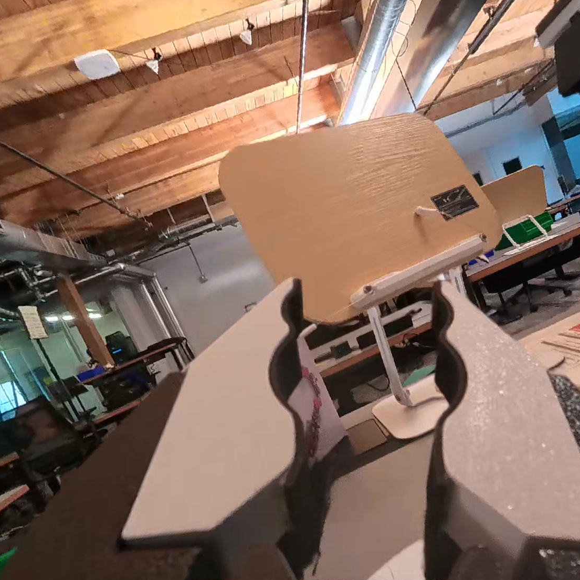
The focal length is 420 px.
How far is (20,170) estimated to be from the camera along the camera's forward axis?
4.74 meters

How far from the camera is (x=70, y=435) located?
383.0cm

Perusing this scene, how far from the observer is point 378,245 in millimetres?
499

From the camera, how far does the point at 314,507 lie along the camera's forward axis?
388 millimetres

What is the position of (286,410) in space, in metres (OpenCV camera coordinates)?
(0.001, 0.024, 0.083)

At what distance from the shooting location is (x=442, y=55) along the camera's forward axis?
389.1 cm

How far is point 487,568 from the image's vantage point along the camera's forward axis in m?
0.05

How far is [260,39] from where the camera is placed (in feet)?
14.78

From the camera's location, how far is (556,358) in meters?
0.45

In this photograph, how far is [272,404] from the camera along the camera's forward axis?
0.279 ft
